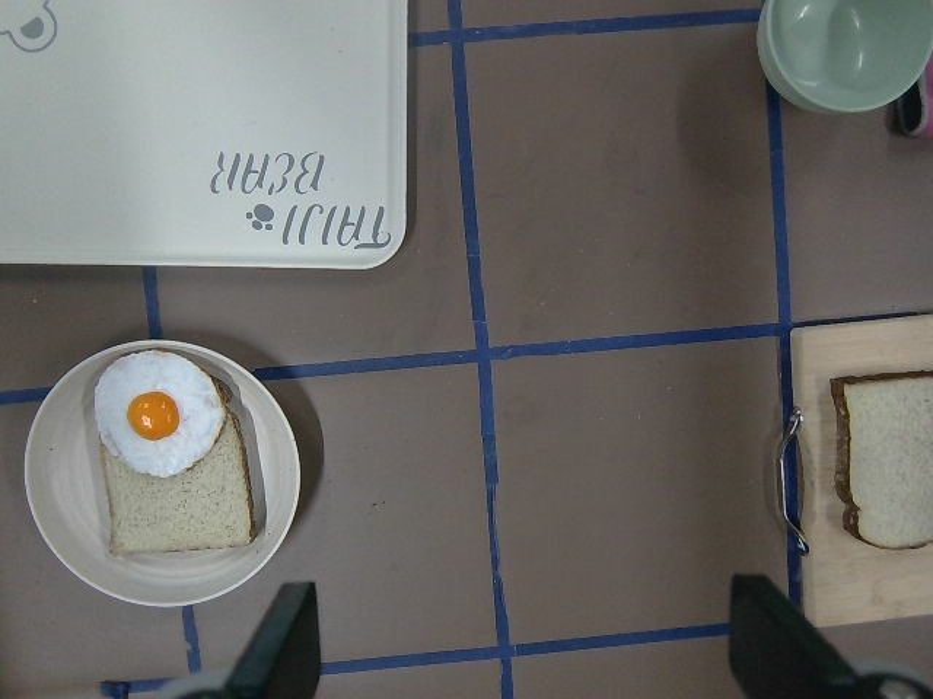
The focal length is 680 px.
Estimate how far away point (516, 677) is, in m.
0.541
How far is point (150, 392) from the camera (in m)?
0.487
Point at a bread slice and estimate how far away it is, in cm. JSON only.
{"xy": [198, 508], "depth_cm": 50.5}
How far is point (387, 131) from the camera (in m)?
0.501
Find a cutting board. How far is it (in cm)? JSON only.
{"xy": [856, 581], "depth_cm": 53.1}
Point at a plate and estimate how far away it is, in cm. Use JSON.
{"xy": [66, 491], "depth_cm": 50.8}
